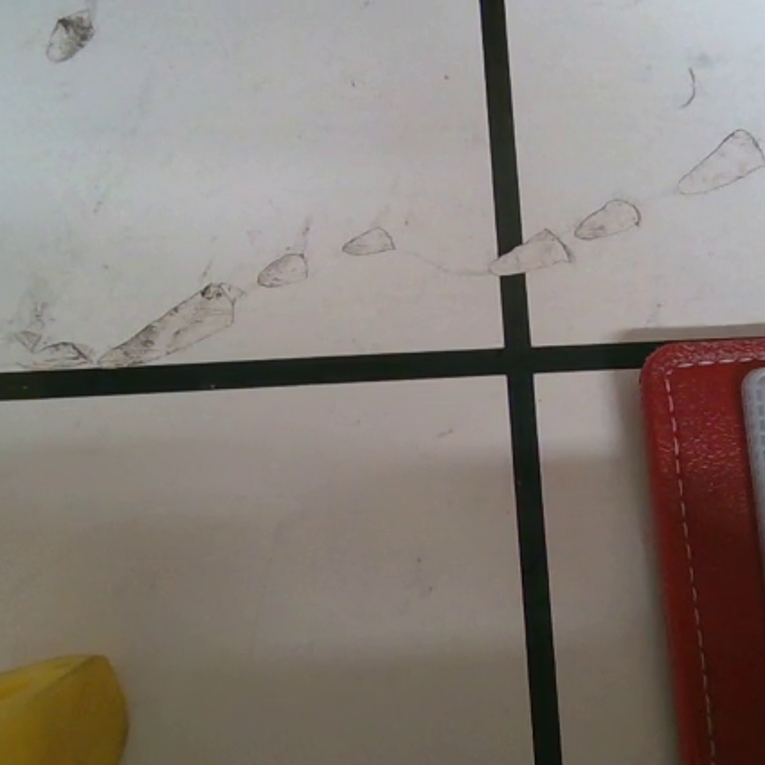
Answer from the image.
Query: Am I, at my fingertips, closer than 20 millimetres to the red card holder at (733, 751)?
A. No
B. Yes
Result: A
